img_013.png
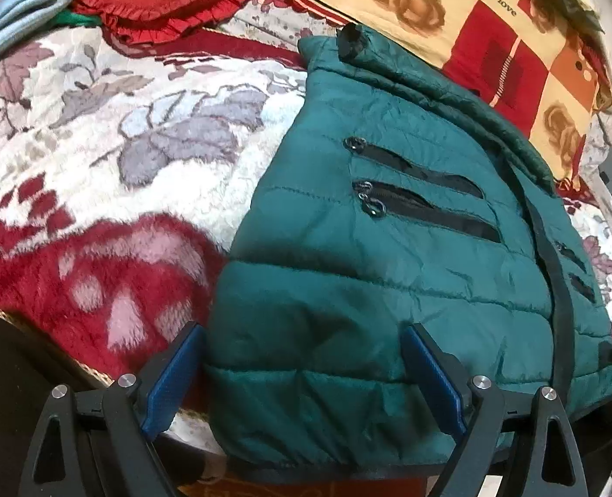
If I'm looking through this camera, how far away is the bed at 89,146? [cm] about 15.1 centimetres
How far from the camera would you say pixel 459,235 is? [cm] about 14.1 centimetres
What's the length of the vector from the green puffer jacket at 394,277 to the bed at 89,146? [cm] about 23.5 centimetres
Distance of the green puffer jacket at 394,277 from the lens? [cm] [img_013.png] about 11.9 centimetres
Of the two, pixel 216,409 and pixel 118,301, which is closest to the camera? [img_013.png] pixel 216,409
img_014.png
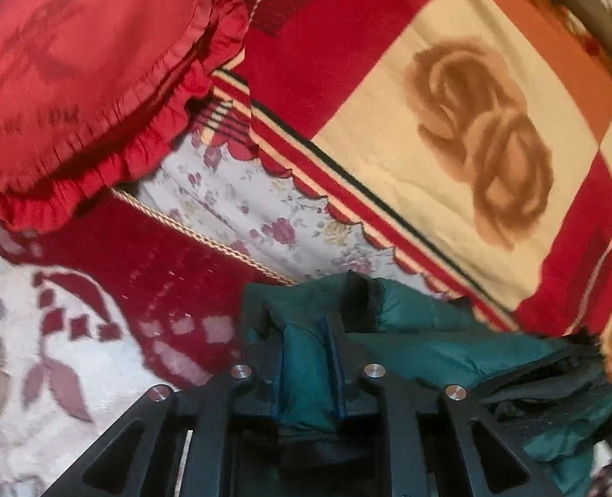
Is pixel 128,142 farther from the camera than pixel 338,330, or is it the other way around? pixel 128,142
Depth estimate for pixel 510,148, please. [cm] about 19.6 centimetres
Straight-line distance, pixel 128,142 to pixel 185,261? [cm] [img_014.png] about 13.7 centimetres
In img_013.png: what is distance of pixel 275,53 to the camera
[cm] about 36.0 centimetres
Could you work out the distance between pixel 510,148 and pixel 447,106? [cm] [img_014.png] about 7.8 centimetres
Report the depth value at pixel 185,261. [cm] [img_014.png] about 23.0 centimetres
